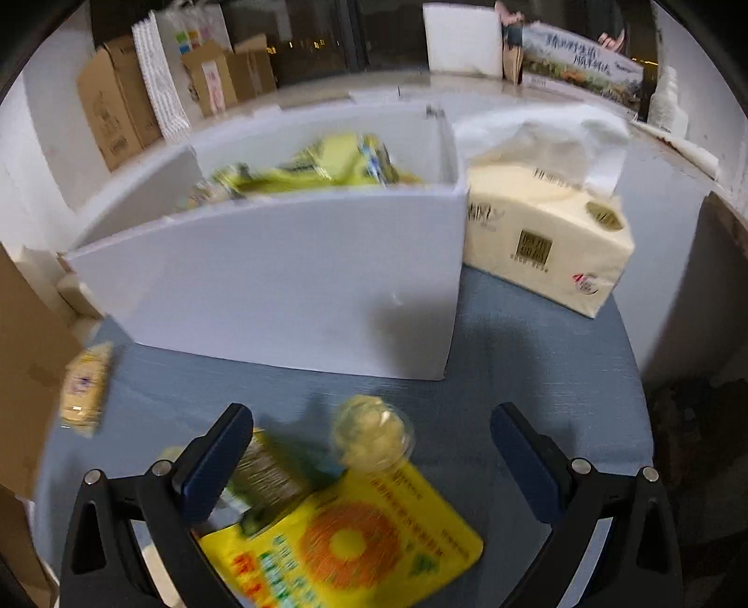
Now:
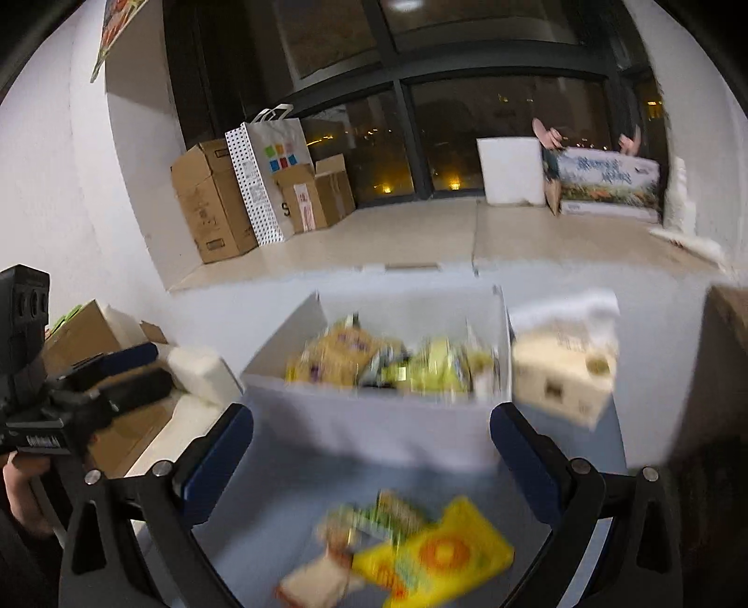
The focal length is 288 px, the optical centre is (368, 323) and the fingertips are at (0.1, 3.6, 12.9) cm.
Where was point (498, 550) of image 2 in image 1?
[452, 541]
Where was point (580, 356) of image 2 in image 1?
[575, 195]
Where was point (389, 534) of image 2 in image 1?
[245, 505]
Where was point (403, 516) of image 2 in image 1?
[272, 471]
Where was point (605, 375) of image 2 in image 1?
[617, 231]
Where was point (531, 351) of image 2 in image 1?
[493, 182]
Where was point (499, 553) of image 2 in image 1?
[454, 546]
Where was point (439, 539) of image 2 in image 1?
[337, 516]
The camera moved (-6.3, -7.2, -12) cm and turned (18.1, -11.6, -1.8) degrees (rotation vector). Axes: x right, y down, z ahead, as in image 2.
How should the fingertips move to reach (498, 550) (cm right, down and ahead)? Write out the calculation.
Same point in image 1: (452, 541)
Lens distortion: too large to triangulate
Estimated depth ~ 17.8 cm
Right of the camera ~ 11.6 cm
Down from the camera ~ 20.4 cm
Offset = (right, down, depth) - fingertips = (11.6, 20.4, 17.8) - (0.1, 3.6, 12.9) = (11.5, 16.8, 4.9) cm
Would the fingertips close on that exact spot? no
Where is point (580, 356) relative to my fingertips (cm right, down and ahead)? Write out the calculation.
Same point in image 1: (575, 195)
Lens distortion: too large to triangulate
Estimated depth ~ 25.1 cm
Right of the camera ~ 23.1 cm
Down from the camera ~ 3.6 cm
Offset = (right, down, depth) - fingertips = (23.1, 3.6, 25.1) - (0.1, 3.6, 12.9) = (23.0, 0.0, 12.2) cm
Would the fingertips close on that exact spot? no
